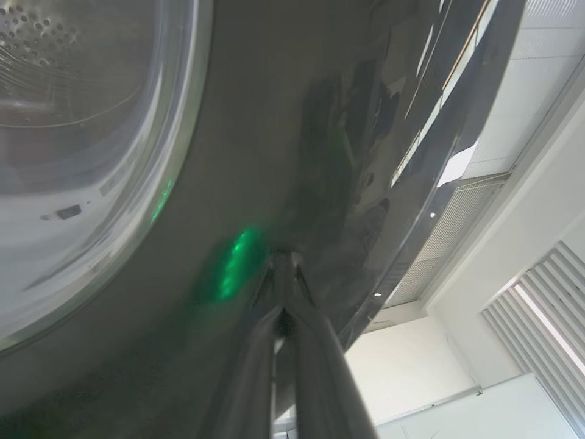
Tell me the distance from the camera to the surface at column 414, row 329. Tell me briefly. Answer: Somewhere near 2.54 metres.
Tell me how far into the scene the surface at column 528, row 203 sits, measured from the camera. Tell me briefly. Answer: 1.81 metres.
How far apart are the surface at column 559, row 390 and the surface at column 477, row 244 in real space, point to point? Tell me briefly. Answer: About 0.98 metres.
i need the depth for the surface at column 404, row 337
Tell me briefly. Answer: Looks like 2.49 metres.
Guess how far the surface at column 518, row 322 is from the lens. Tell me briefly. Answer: I'd say 2.05 metres.
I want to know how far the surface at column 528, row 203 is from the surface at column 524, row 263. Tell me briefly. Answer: It comes to 0.40 metres.
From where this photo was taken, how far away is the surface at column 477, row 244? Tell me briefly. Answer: That's 2.13 metres.
